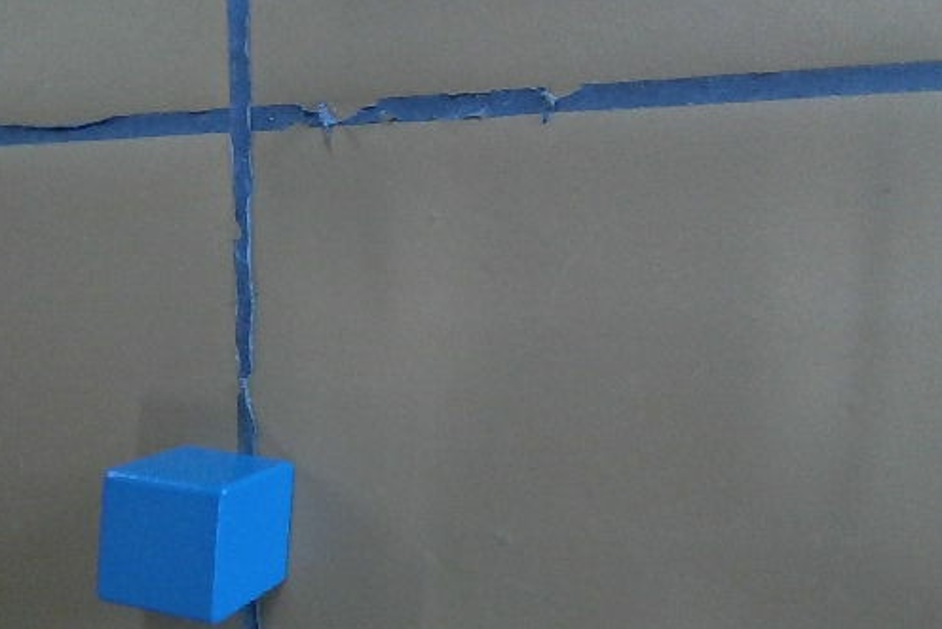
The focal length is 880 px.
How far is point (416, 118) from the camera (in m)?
0.338
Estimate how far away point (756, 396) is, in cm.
31.3
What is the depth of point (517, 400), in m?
0.333
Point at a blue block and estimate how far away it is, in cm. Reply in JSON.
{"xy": [194, 519], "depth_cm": 30.7}
